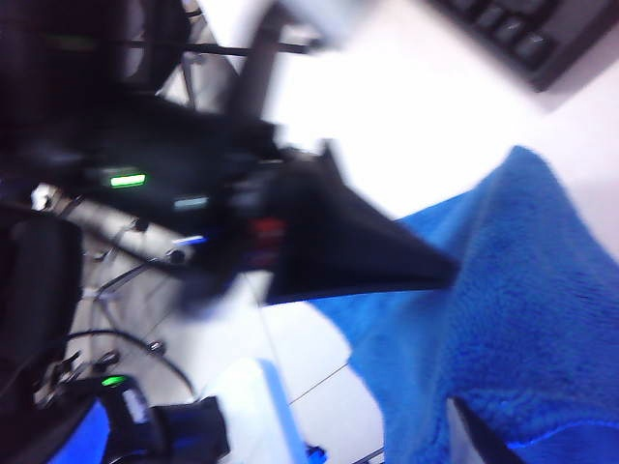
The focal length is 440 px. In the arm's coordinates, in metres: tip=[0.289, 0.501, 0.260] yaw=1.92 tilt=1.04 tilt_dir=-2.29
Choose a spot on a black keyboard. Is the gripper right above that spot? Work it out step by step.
Black keyboard: at (538, 36)
Going straight down, the gripper lands at: (542, 386)
Gap right in the picture ≈ 0.033 m
Gap up in the picture ≈ 0.201 m
Picture right, in the arm's axes = (cos(yaw), sin(yaw)) = (cos(1.92), sin(1.92)) = (-0.342, 0.940)
Picture up, in the arm's axes = (-sin(yaw), cos(yaw)) = (-0.940, -0.342)
Move = gap right · picture right + gap up · picture up = 0.033 · (-0.342, 0.940) + 0.201 · (-0.940, -0.342) = (-0.200, -0.038) m
Target = tip + move = (0.289, 0.501) + (-0.200, -0.038) = (0.089, 0.463) m
Length of the move = √((-0.200)² + (-0.038)²) = 0.204 m
Lined up (within 0.02 m)? 0.204 ≥ 0.02, so no
